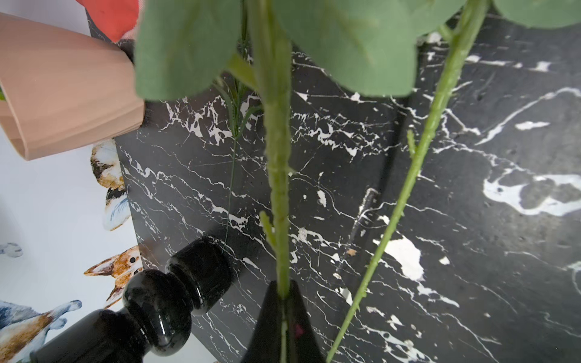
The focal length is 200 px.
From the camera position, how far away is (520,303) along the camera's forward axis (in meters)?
0.129

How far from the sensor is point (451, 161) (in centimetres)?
12.4

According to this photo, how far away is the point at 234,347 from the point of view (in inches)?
14.95

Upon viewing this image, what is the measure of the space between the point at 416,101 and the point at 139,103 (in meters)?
0.310

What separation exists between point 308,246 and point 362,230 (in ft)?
0.196

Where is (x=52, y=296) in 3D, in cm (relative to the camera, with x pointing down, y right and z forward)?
(22.5, -46.6, 40.7)

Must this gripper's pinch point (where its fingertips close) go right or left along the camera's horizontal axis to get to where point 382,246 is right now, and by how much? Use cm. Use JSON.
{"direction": "right", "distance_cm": 7.4}

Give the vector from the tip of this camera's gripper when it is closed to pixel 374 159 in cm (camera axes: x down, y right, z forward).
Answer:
(-6.2, 6.5, 5.1)

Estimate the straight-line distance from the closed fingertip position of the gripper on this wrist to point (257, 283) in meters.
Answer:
0.202

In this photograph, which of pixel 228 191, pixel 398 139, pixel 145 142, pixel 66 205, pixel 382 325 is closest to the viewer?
pixel 398 139

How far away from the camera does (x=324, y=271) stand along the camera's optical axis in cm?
20.5

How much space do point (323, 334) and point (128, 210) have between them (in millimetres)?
554

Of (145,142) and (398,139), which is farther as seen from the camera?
(145,142)

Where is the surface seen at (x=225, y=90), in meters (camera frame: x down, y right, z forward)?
(-0.079, -0.058, 0.198)

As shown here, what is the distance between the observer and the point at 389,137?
0.137 metres

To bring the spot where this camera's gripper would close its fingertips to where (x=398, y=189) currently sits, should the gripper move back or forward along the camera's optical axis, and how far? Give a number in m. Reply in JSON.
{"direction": "forward", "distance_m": 0.050}

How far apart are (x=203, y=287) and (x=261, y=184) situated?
16.6cm

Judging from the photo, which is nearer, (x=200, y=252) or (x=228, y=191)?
(x=228, y=191)

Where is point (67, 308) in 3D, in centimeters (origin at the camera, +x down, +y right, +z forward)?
(26.5, -47.0, 43.8)

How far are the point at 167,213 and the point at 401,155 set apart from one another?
36.0 cm

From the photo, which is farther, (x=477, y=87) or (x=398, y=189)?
(x=398, y=189)

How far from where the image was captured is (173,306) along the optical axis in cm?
24.4

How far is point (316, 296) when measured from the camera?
0.222m

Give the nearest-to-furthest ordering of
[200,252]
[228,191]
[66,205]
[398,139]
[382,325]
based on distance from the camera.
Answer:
1. [398,139]
2. [382,325]
3. [228,191]
4. [200,252]
5. [66,205]

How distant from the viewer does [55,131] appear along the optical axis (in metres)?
0.205

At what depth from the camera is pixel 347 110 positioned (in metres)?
0.146

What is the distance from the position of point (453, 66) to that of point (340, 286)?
18.4 centimetres
